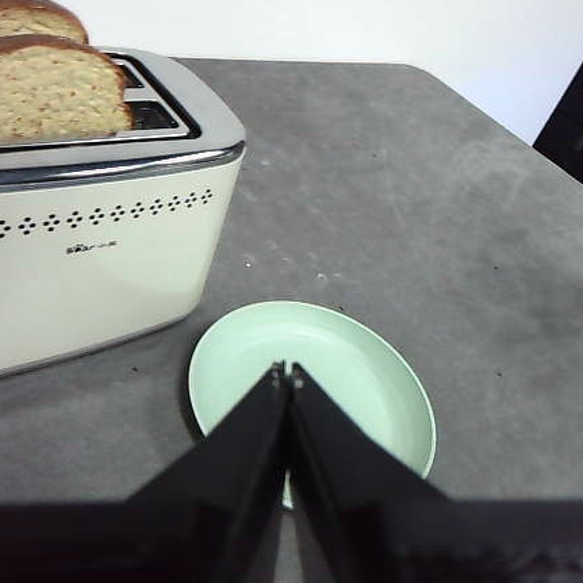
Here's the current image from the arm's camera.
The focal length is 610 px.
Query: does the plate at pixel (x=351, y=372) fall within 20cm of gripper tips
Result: No
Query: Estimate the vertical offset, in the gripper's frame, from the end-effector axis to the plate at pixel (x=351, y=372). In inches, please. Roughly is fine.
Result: 8in down
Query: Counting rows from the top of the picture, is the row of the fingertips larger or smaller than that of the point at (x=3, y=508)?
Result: Smaller
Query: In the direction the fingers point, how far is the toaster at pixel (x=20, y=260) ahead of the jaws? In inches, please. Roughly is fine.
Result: 9in
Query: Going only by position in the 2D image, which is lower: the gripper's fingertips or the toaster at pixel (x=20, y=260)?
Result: The gripper's fingertips
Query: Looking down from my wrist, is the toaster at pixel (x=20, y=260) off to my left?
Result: Yes
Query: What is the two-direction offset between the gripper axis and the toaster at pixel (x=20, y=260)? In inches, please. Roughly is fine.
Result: 6in to the left, then 2in down
